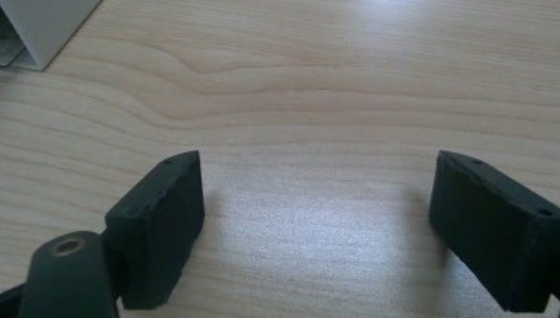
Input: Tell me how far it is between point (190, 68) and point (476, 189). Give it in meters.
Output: 0.117 m.
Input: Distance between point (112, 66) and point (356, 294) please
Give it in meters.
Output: 0.135 m.
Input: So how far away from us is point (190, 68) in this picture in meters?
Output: 0.138 m.
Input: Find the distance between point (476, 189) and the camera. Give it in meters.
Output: 0.071 m.
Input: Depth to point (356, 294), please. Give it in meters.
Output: 0.095 m.
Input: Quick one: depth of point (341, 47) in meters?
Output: 0.142 m.
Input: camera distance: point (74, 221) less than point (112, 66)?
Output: Yes.
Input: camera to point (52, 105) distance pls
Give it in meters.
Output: 0.131 m.
